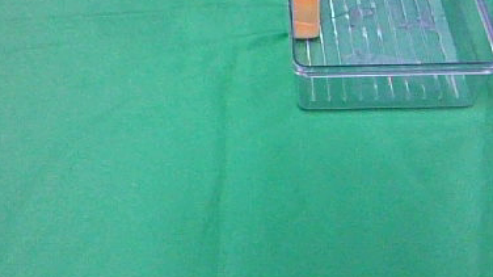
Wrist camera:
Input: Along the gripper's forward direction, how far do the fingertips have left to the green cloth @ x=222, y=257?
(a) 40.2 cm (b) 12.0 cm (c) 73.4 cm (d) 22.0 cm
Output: d
